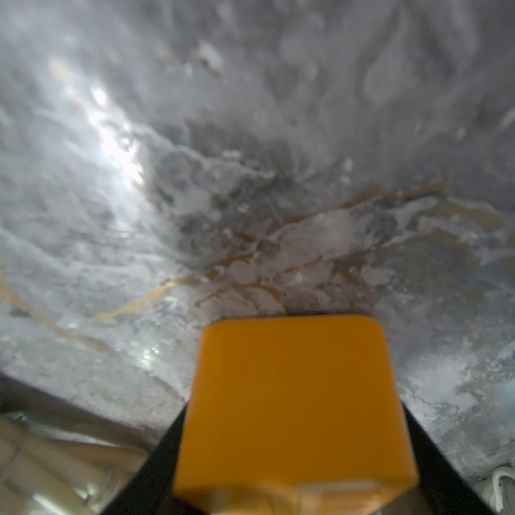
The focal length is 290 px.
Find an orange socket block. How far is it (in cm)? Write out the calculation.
Position in the image: (295, 433)
Edges: (186, 415), (403, 415)
Size in pixels = 403 - 186 = 217 px
Actual size ≈ 4.6 cm
Distance = focal length × actual size / size in pixels = 290 × 4.6 / 217 = 6.1 cm
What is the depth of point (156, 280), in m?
0.060
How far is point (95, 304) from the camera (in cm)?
6.3
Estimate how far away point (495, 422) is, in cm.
16.1
